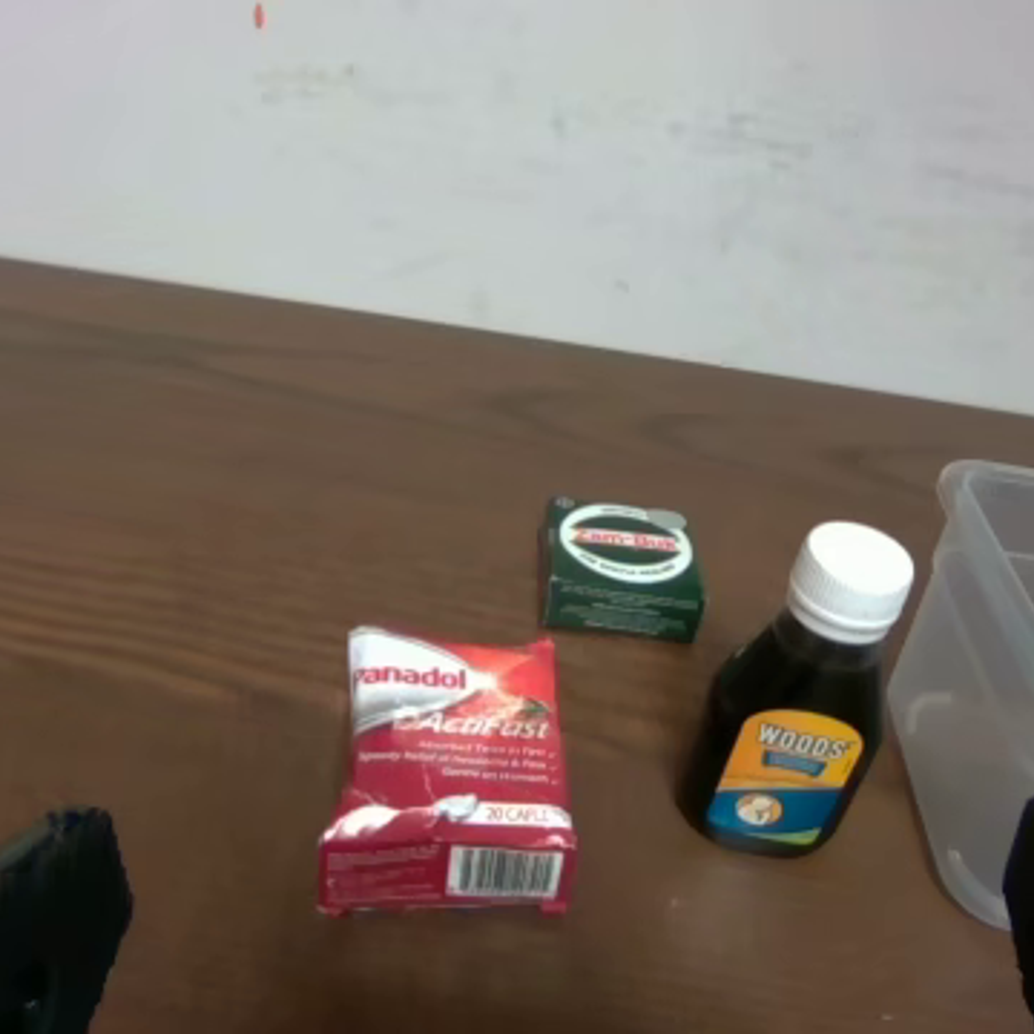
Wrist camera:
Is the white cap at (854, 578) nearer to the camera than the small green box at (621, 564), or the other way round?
the white cap
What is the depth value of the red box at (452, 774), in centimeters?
26.0cm
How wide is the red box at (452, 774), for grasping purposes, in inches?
2.4in
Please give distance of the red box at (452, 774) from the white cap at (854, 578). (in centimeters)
12.1cm
